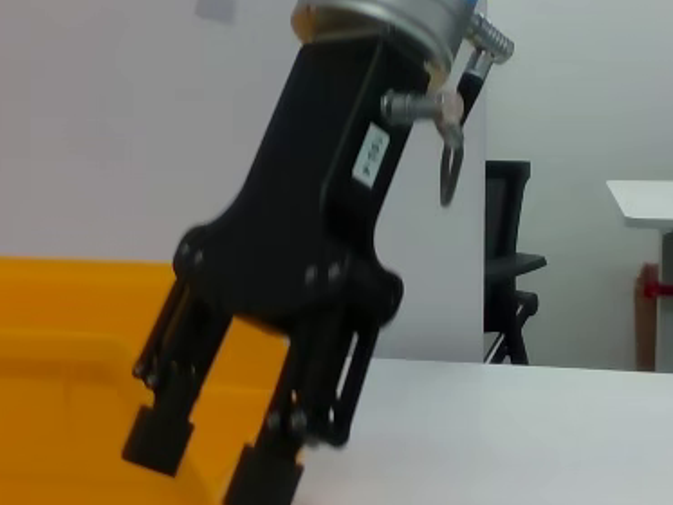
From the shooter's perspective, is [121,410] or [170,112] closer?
[121,410]

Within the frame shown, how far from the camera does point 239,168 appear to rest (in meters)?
0.818

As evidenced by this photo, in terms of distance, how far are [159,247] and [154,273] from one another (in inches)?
12.00

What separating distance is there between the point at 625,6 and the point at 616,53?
11.1cm

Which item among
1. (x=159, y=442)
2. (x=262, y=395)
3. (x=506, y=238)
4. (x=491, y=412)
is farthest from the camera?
(x=506, y=238)

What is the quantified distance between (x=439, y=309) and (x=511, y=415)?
6.25 inches

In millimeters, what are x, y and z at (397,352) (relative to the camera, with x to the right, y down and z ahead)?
(46, 75, 831)

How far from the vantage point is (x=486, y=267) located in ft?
5.384

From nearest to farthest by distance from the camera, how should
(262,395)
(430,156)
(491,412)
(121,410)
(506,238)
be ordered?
1. (121,410)
2. (262,395)
3. (491,412)
4. (430,156)
5. (506,238)

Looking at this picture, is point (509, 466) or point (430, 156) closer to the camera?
point (509, 466)

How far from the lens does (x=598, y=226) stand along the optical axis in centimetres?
266.8

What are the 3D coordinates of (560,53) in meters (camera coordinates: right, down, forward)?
(0.535, -0.478, 2.601)

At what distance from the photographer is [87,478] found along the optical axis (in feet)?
1.406

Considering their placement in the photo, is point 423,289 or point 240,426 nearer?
point 240,426

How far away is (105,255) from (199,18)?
194 mm

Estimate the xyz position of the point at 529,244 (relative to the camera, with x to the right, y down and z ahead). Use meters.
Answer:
(0.477, -0.020, 2.707)

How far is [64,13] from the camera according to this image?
0.813 metres

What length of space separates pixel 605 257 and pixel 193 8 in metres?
2.038

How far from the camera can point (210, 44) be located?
31.61 inches

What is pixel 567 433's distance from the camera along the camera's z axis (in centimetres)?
64.6

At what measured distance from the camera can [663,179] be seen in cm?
261.4

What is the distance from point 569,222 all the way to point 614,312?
249 millimetres

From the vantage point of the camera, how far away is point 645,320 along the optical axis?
8.600 feet
